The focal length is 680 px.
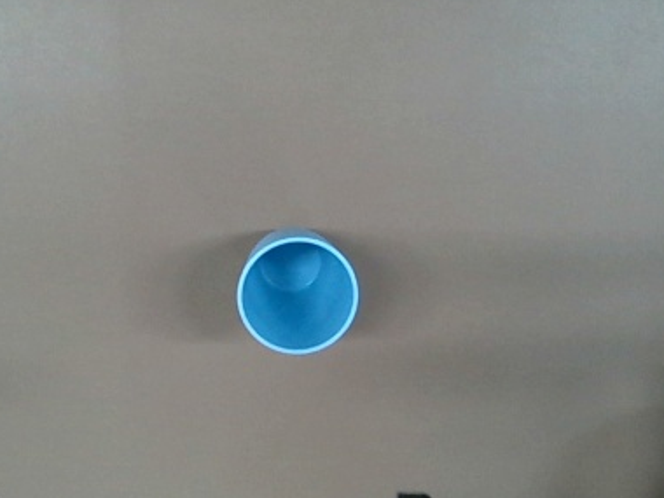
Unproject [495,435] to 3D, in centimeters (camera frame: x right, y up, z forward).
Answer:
(13.8, -16.0, 59.3)

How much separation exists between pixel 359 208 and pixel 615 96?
8.29 inches

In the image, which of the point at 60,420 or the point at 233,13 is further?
the point at 60,420

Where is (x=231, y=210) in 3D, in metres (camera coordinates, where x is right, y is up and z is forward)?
(-0.080, 0.030, 0.529)

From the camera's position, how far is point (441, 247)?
0.55 metres

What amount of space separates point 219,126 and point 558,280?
298mm

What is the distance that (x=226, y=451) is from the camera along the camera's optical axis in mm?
571

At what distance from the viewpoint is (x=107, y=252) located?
52.4 cm

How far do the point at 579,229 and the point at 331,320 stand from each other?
0.740 ft

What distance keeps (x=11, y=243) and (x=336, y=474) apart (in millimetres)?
335

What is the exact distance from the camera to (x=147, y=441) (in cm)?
56.2

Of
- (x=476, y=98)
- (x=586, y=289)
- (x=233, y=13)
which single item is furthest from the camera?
(x=586, y=289)

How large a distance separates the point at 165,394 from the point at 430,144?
296 mm

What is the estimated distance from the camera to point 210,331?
547mm

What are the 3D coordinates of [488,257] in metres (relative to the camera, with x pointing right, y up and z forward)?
(0.123, -0.007, 0.559)

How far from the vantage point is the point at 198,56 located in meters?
0.50

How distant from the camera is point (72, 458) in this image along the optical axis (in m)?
0.56

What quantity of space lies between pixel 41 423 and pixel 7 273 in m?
0.13

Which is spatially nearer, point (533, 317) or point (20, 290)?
point (20, 290)

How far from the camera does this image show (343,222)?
54.1cm

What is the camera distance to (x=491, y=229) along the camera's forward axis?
555 millimetres

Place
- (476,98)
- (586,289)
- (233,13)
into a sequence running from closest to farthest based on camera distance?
(233,13), (476,98), (586,289)

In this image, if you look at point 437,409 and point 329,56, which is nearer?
point 329,56
